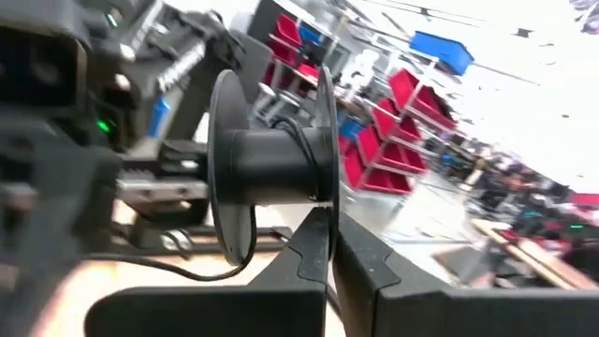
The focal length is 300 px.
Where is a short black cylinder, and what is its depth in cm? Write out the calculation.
Position in the image: (273, 177)
Edge pixels: (279, 131), (280, 204)
Span in the image = sqrt((280 - 279)^2 + (204 - 131)^2) = 73 px
True span: about 3.0 cm
Distance from the camera = focal length * true span / span in the image = 300 * 3.0 / 73 = 12.3 cm
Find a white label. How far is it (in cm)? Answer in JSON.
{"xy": [171, 75], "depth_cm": 31.9}
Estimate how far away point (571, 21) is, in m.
3.215
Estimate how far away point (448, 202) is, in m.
4.814
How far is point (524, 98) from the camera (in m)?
4.034
